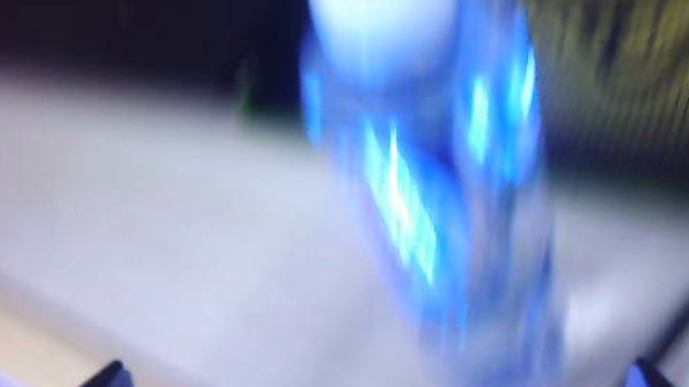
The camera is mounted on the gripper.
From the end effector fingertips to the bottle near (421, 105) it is 7.6 centimetres.
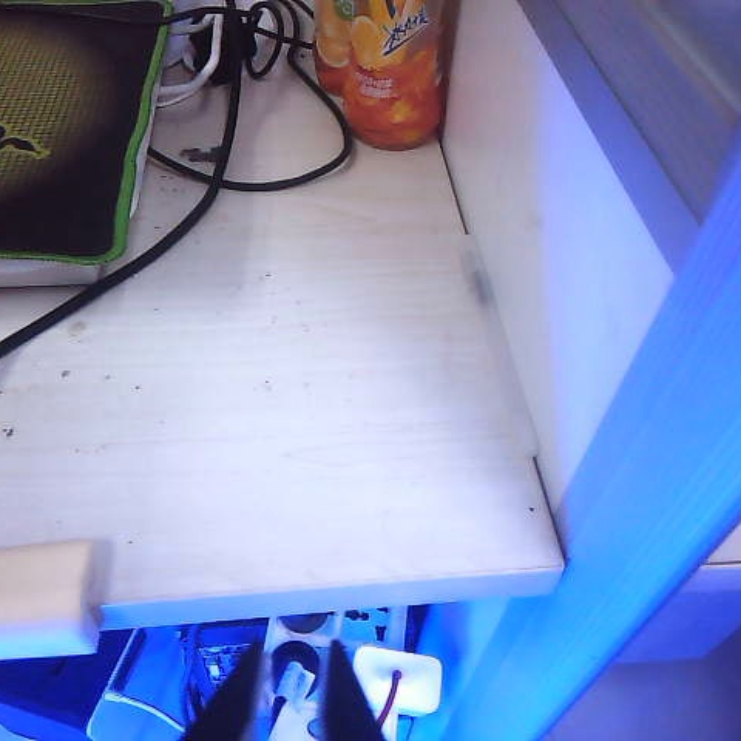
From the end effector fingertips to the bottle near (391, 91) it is 41.0 centimetres.
